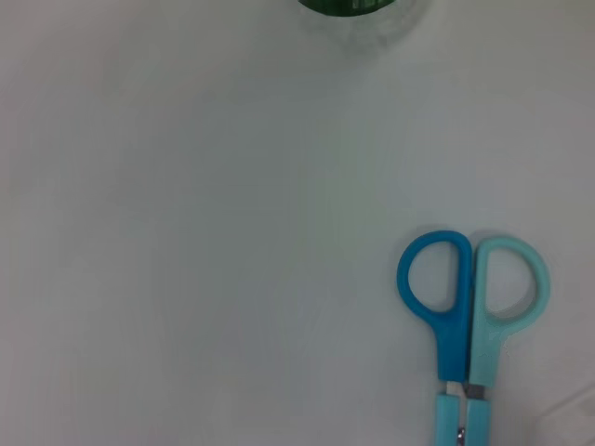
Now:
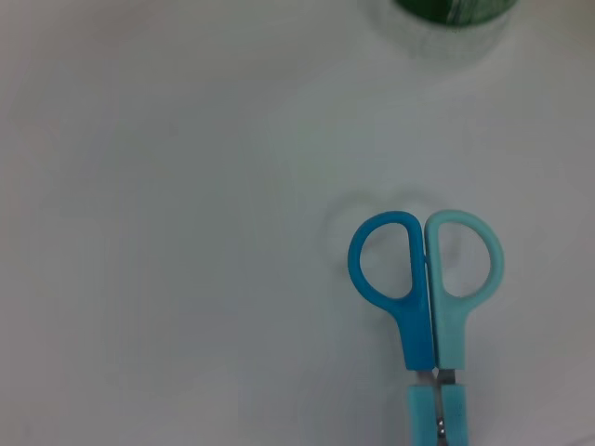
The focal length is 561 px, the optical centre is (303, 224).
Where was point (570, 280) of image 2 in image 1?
[542, 229]
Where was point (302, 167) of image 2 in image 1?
[258, 174]
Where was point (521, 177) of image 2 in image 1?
[474, 134]
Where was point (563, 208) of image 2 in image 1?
[524, 156]
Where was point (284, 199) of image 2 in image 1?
[248, 209]
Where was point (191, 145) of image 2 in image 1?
[153, 177]
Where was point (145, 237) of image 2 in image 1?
[130, 273]
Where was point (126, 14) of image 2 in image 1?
[72, 66]
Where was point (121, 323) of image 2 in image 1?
[125, 357]
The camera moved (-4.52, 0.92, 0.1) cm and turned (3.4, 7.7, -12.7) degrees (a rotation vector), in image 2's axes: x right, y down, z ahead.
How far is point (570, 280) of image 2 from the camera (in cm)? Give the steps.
Same point in image 1: (542, 229)
Lens distortion: small
With the camera's turn undone = (542, 229) rotated by (-3.4, -7.7, 12.7) degrees = (449, 303)
Disparity in x = 449 - 570 = -121 px
Pixels from centre = 449 - 303 = 146 px
Depth = (focal length * move right - pixels from centre * move ahead) / disparity = (561 * (-4.52) - 146 * 0.1) / (-121) = (-2535.72 - 14.6) / (-121) = -2550.32 / (-121) = 21.1 cm
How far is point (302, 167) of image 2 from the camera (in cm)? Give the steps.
Same point in image 1: (258, 174)
Lens distortion: small
With the camera's turn undone = (258, 174) rotated by (-3.4, -7.7, 12.7) degrees = (190, 189)
Disparity in x = 190 - 302 = -112 px
Pixels from centre = 190 - 303 = -113 px
Depth = (focal length * move right - pixels from centre * move ahead) / disparity = (561 * (-4.52) - (-113) * 0.1) / (-112) = (-2535.72 - (-11.3)) / (-112) = -2524.42 / (-112) = 22.5 cm
